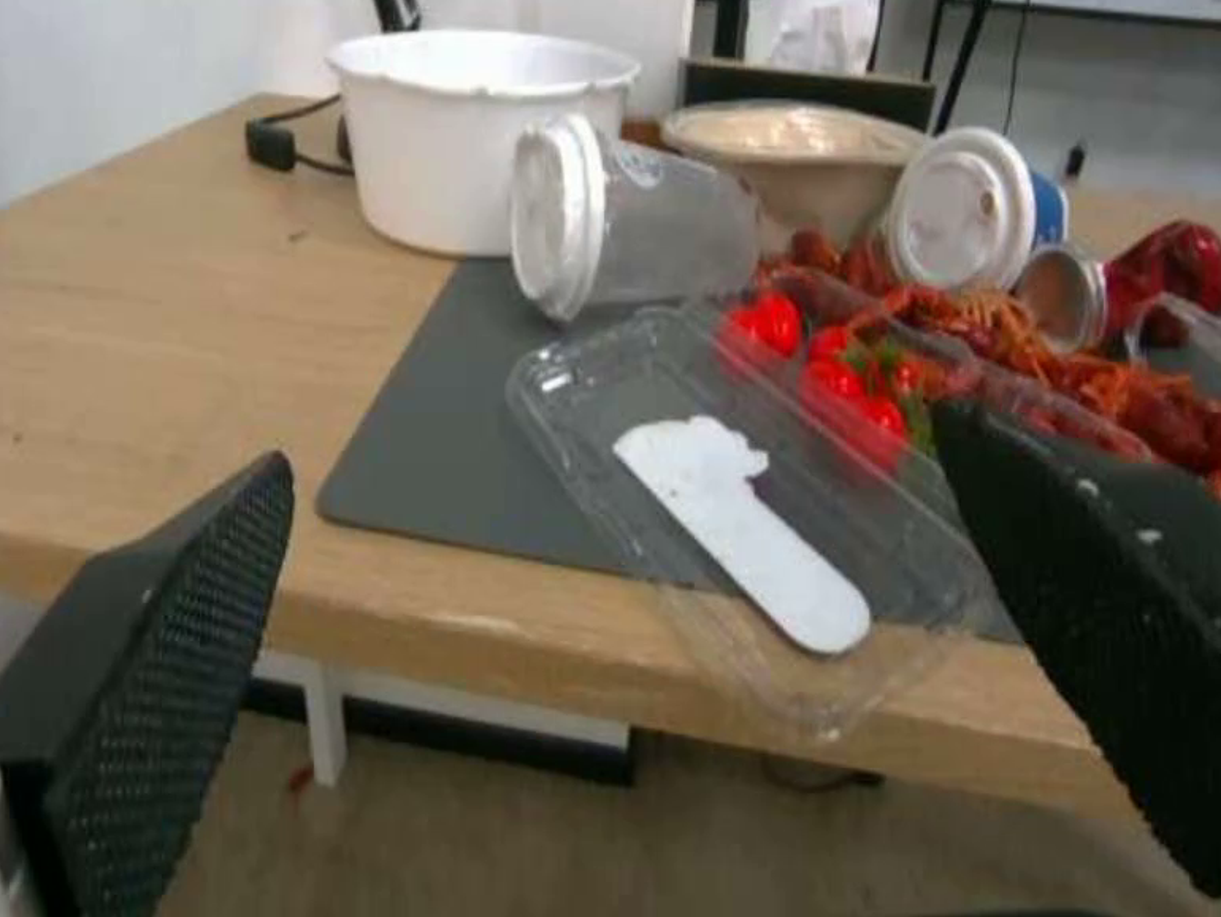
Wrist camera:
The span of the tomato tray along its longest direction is 19 centimeters.
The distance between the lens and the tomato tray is 31 centimeters.
